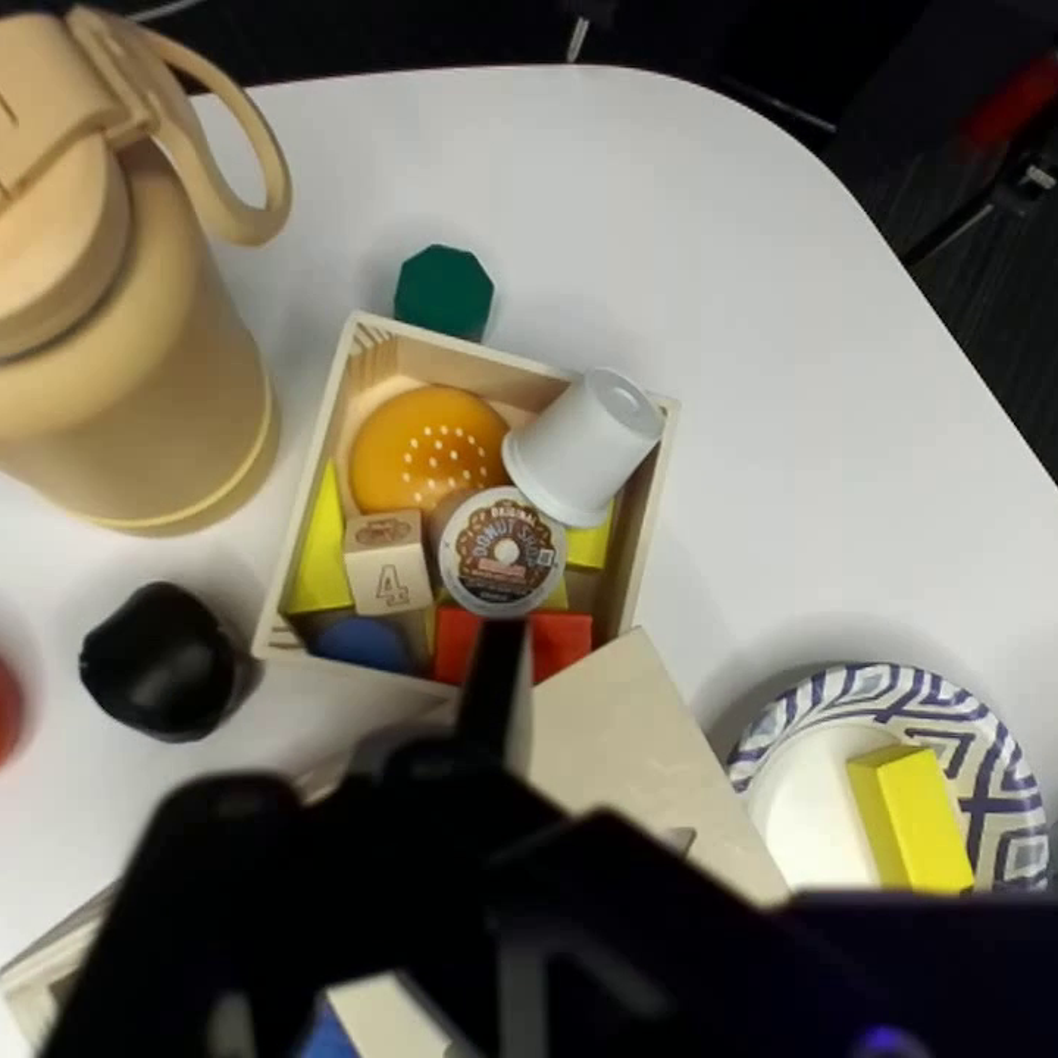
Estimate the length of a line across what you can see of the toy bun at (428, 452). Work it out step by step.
True span ~ 5.4 cm
Edge pixels: (427, 516), (430, 385)
Span in pixels = sqrt((430 - 427)**2 + (516 - 385)**2) = 131 px
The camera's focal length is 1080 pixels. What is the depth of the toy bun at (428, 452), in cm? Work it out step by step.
Depth = focal length * true span / span in pixels = 1080 * 5.4 / 131 = 44.5 cm
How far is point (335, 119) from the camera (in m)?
0.467
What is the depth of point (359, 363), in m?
0.422
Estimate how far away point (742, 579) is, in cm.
48.7
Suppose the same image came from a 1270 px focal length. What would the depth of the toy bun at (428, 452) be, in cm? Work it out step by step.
Depth = focal length * true span / span in pixels = 1270 * 5.4 / 131 = 52.4 cm
